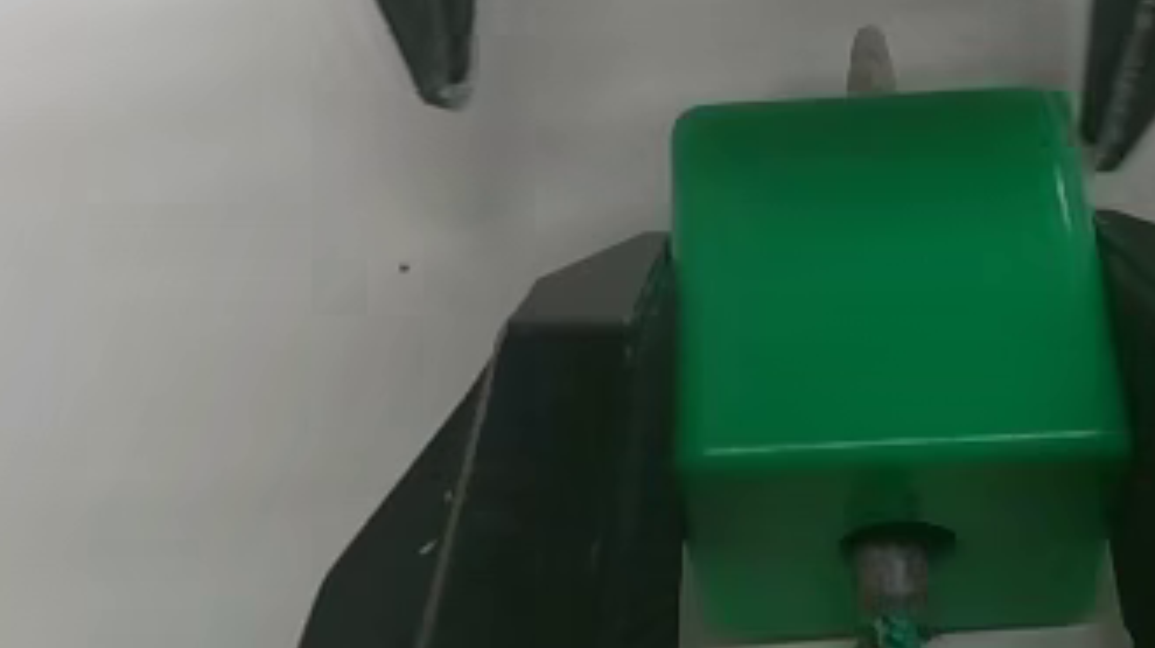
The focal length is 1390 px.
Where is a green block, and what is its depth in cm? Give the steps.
Pixel: (887, 267)
Endpoints: (679, 376), (1112, 352)
Apparent size = sqrt((1112 - 679)^2 + (376 - 352)^2) = 434 px
True size ≈ 2.6 cm
Depth = focal length * true size / apparent size = 1390 * 2.6 / 434 = 8.3 cm
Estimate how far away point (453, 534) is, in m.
0.066
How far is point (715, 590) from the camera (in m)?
0.092
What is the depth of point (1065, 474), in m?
0.081
